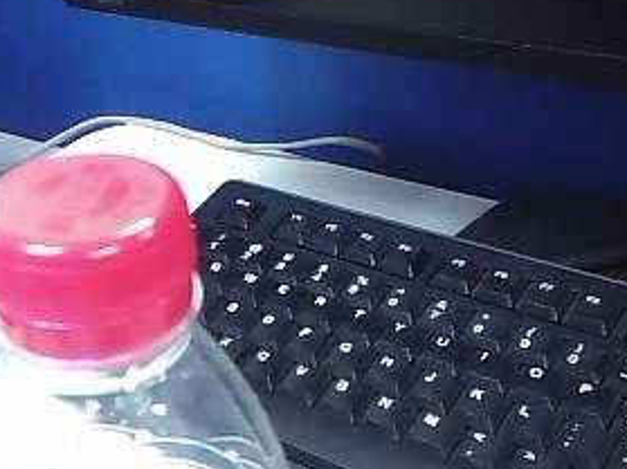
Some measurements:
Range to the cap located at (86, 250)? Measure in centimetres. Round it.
Around 15 cm
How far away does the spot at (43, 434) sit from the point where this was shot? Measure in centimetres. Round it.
Around 16 cm
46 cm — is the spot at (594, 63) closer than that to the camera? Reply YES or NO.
YES
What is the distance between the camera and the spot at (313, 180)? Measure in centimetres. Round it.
Around 59 cm
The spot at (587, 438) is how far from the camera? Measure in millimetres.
Around 372 mm
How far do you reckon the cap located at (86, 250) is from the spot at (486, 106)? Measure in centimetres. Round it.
Around 42 cm
